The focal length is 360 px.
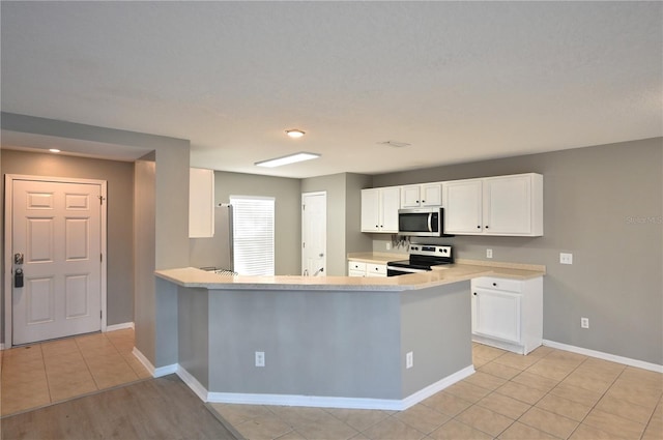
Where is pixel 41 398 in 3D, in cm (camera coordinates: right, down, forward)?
(-244, 150, 306)

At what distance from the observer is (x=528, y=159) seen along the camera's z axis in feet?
15.1

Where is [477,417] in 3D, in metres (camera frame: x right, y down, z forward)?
(1.11, 1.50, 2.77)

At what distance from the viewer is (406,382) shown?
2.92 meters

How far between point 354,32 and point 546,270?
403 centimetres

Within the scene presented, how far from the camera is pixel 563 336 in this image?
14.1 ft

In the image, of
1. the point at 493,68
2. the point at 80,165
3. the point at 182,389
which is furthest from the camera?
the point at 80,165

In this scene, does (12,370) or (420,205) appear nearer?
(12,370)

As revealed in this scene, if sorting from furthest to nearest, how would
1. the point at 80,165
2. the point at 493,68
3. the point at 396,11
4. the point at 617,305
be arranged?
the point at 80,165, the point at 617,305, the point at 493,68, the point at 396,11

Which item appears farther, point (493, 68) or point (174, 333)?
point (174, 333)

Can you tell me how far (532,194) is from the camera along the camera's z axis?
4.30 m

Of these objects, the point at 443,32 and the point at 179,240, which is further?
the point at 179,240

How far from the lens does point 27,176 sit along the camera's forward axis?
14.2 feet

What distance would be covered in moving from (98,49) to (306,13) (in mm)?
1089

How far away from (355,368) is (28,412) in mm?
2567

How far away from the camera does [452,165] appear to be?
211 inches

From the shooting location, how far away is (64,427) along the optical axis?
8.68 feet

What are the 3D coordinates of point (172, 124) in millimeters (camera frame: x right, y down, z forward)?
(-1384, -830, 3170)

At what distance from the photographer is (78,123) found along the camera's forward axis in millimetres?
3125

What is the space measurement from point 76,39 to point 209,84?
703mm

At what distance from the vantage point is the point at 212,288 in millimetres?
2871

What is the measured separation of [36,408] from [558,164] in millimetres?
5666

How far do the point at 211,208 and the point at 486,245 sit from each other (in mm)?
3649
